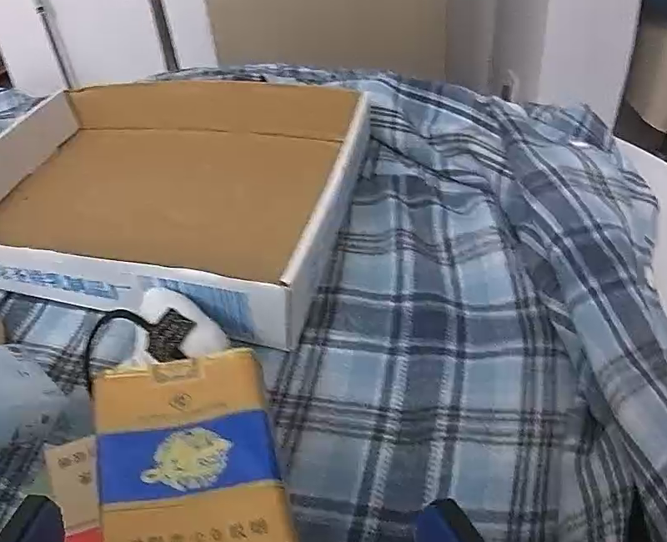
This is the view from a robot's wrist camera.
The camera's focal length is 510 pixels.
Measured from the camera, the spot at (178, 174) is 0.316 m away.
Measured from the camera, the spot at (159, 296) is 0.194 m away.
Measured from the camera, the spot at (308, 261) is 0.208 m away.
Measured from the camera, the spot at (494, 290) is 0.241 m away.
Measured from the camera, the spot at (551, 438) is 0.183 m away.
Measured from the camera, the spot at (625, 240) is 0.227 m away.
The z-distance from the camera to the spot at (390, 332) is 0.225 m.
